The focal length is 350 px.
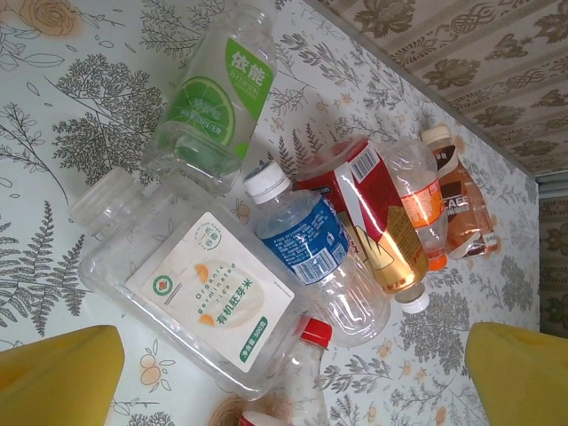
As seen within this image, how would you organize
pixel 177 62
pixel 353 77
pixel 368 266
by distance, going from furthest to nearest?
pixel 353 77
pixel 368 266
pixel 177 62

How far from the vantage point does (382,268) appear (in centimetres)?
30.7

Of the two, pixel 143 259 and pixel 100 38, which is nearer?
pixel 143 259

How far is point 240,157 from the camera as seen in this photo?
0.754ft

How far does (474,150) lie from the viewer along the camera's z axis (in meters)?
0.536

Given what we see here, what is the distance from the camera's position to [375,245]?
296 millimetres

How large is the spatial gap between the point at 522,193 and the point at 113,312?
688 mm

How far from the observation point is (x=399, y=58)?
45.7 cm

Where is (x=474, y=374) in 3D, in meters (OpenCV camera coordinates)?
(0.050, 0.043, 0.091)

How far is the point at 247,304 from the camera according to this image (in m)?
0.222

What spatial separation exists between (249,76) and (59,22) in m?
0.125

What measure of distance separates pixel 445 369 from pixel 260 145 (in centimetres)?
36.5

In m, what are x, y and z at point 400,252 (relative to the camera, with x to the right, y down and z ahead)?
(0.099, 0.034, 0.301)

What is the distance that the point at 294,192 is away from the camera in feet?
0.870

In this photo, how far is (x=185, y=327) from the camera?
197 mm

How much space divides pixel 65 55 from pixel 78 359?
0.719ft

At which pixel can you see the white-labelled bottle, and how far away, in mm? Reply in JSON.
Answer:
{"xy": [209, 296], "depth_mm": 208}

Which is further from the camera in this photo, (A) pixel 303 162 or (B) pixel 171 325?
(A) pixel 303 162
